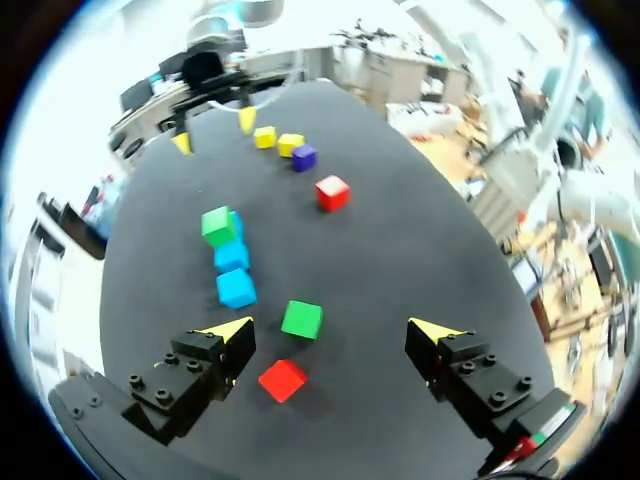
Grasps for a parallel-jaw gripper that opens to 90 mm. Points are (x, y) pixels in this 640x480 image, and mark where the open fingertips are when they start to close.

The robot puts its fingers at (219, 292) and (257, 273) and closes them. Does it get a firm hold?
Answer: Yes

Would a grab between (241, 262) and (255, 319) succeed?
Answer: No

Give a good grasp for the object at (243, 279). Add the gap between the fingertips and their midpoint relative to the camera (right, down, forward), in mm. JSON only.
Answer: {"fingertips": [[213, 302], [269, 280]], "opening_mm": 73, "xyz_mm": [-99, 53, 215]}

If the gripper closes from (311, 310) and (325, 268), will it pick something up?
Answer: No

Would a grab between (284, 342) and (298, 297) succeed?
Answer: Yes

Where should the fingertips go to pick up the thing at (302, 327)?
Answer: [[280, 316], [331, 328]]

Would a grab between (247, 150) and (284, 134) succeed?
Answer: Yes

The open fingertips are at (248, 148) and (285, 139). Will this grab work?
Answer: Yes

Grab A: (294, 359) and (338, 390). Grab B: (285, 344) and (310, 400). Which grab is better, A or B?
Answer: B

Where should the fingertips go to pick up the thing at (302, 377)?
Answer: [[268, 359], [305, 397]]

